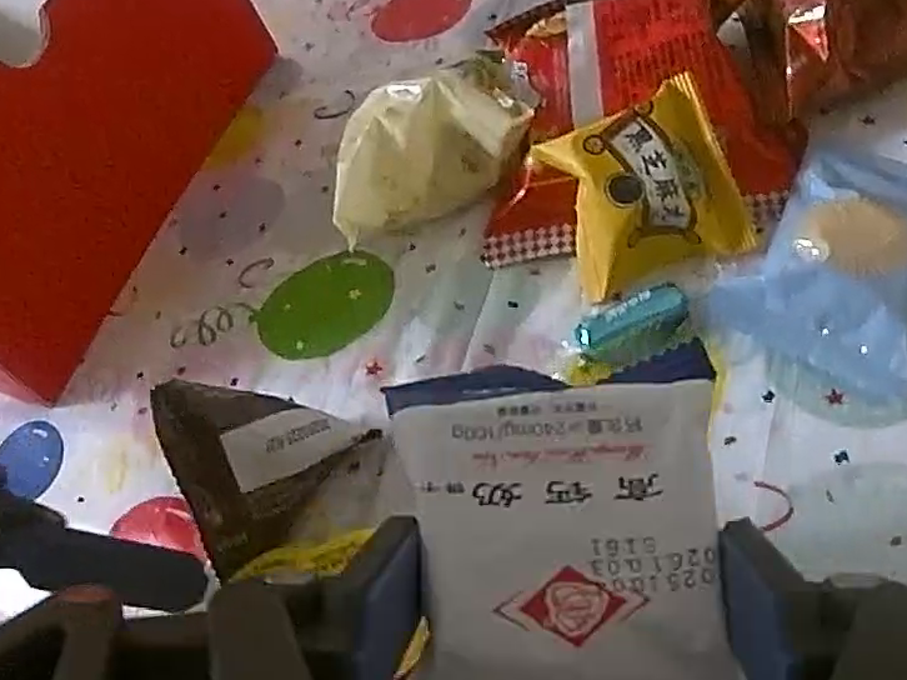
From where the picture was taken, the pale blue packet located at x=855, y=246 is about 10 in away.
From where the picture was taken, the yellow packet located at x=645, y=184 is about 11 in away.
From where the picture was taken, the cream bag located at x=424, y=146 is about 12 in away.
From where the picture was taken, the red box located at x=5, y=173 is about 12 in away.
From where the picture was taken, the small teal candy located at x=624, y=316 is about 10 in away.
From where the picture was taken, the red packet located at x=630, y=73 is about 12 in away.
